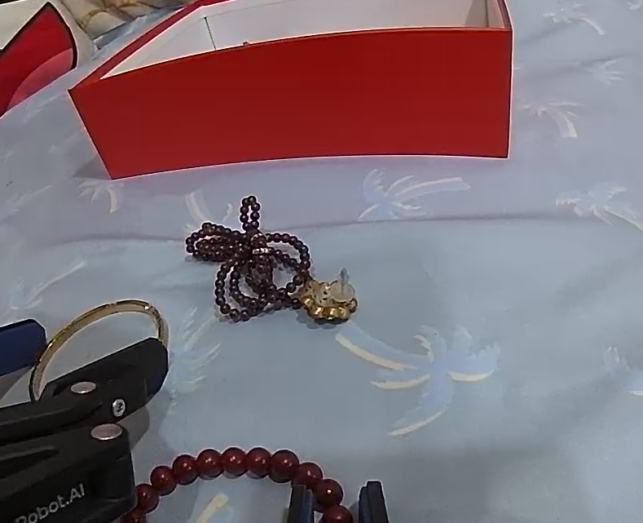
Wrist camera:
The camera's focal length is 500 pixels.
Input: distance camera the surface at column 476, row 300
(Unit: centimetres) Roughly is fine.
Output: 17 centimetres
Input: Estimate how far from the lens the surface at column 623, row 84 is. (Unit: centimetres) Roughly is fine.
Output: 28 centimetres
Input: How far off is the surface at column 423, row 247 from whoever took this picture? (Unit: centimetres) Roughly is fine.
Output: 19 centimetres
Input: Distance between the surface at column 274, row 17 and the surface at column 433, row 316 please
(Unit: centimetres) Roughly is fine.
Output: 32 centimetres
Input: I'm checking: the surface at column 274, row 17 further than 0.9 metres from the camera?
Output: no
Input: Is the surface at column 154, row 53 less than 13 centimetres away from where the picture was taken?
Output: no
